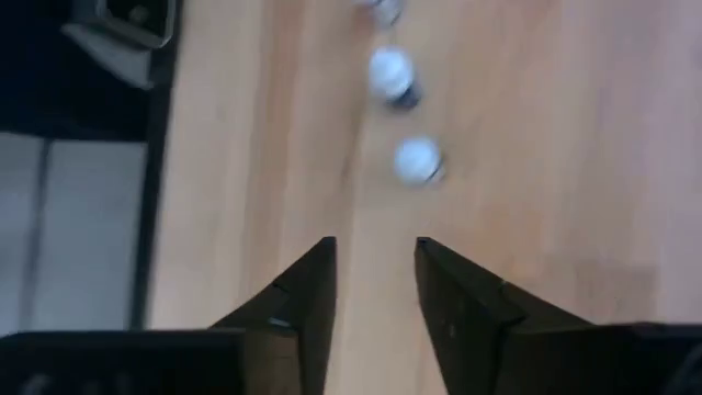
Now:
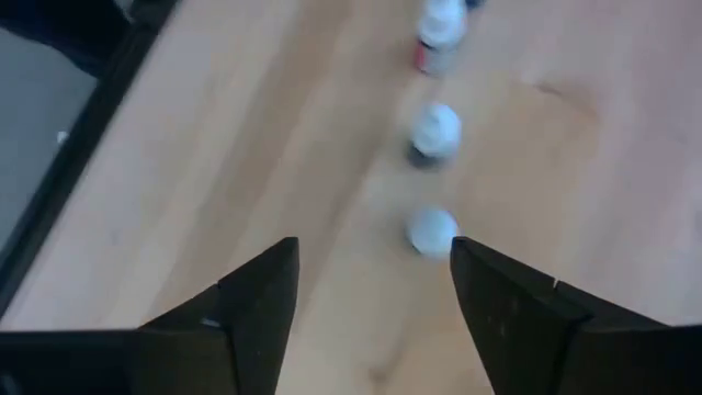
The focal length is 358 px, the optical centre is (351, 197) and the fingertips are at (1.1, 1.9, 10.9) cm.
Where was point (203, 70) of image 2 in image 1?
[212, 101]
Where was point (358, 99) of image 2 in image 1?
[333, 73]
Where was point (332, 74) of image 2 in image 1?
[306, 61]
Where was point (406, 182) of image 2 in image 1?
[394, 127]
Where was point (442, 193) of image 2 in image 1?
[428, 125]
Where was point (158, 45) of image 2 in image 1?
[175, 96]
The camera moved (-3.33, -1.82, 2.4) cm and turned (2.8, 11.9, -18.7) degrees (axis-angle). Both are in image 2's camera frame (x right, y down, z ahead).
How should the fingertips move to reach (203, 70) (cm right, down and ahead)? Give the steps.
Match in image 1: (212, 101)
Lens distortion: small
With the camera's turn undone = (212, 101) rotated by (-2.8, -11.9, 18.7) degrees = (163, 56)
Parallax in x = 163 - 203 = -40 px
Pixels from centre = 163 - 351 = -188 px
Depth = (focal length * move right - pixels from centre * move ahead) / parallax = (358 * (-3.33) - (-188) * 2.4) / (-40) = (-1192.14 - (-451.2)) / (-40) = -740.94 / (-40) = 18.5 cm
Right of the camera = (x - centre x) * depth / focal length = (203 - 351) * 18.5 / 358 = -7.6 cm
Down from the camera = (y - centre y) * depth / focal length = (70 - 197) * 18.5 / 358 = -6.6 cm
Offset = (right, down, depth) - fingertips = (-7.6, -6.6, 18.5) - (1.1, 1.9, 10.9) = (-8.7, -8.5, 7.6) cm
If I closed now, would that point be between the fingertips? no
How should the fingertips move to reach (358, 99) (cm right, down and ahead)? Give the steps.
Match in image 1: (333, 73)
Lens distortion: small
With the camera's turn undone = (333, 73) rotated by (-2.8, -11.9, 18.7) degrees = (298, 78)
Parallax in x = 298 - 358 = -60 px
Pixels from centre = 298 - 351 = -53 px
Depth = (focal length * move right - pixels from centre * move ahead) / parallax = (358 * (-3.33) - (-53) * 2.4) / (-60) = (-1192.14 - (-127.2)) / (-60) = -1064.94 / (-60) = 17.7 cm
Right of the camera = (x - centre x) * depth / focal length = (358 - 351) * 17.7 / 358 = 0.3 cm
Down from the camera = (y - centre y) * depth / focal length = (99 - 197) * 17.7 / 358 = -4.8 cm
Offset = (right, down, depth) - fingertips = (0.3, -4.8, 17.7) - (1.1, 1.9, 10.9) = (-0.8, -6.7, 6.8) cm
If I closed now, would that point be between the fingertips? no
